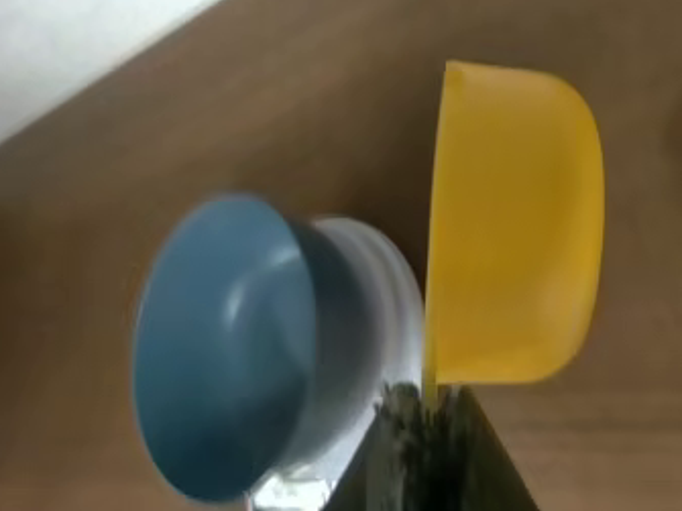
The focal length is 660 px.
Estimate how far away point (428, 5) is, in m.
0.469
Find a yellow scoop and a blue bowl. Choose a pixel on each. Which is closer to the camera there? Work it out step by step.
Yellow scoop: pixel (516, 235), depth ≈ 9.5 cm
Blue bowl: pixel (253, 328), depth ≈ 43.8 cm
Compare the depths: 9.5 < 43.8
Closer: yellow scoop
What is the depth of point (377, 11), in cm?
49.9
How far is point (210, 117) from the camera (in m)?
0.598
